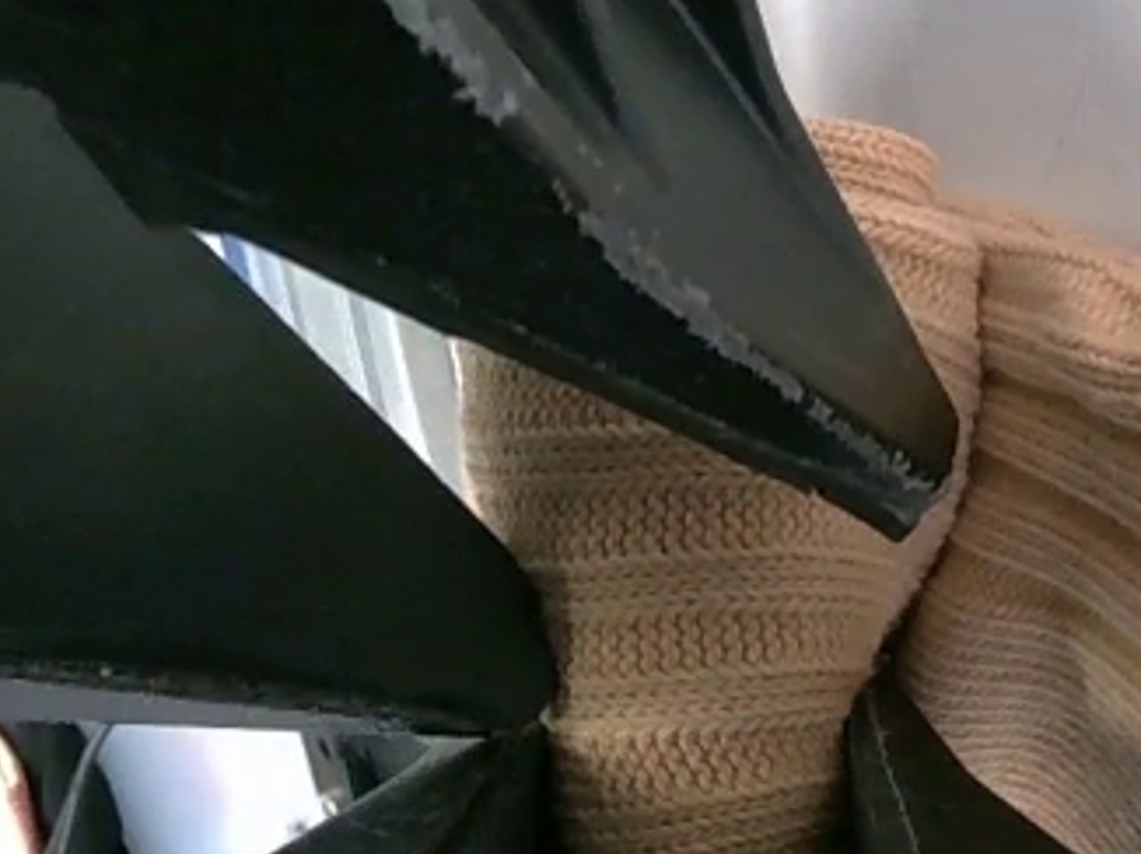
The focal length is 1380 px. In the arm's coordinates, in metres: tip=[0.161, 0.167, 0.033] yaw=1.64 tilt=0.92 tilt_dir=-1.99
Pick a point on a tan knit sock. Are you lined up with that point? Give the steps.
Tan knit sock: pixel (722, 607)
Spot straight below the gripper: (873, 604)
Error right in the image ≈ 0.022 m, ignoring height (the point only appears left of the landing spot because of the viewpoint)
Error up in the image ≈ 0.026 m
Image right, in the arm's axes = (cos(yaw), sin(yaw)) = (cos(1.64), sin(1.64)) = (-0.069, 0.998)
Image up, in the arm's axes = (-sin(yaw), cos(yaw)) = (-0.998, -0.069)
Move = error right · image right + error up · image up = 0.022 · (-0.069, 0.998) + 0.026 · (-0.998, -0.069) = (-0.027, 0.020) m
New position = tip + move = (0.161, 0.167) + (-0.027, 0.020) = (0.134, 0.187) m
Length of the move = √((-0.027)² + 0.020²) = 0.034 m
Lined up (within 0.02 m)? 0.034 ≥ 0.02, so no
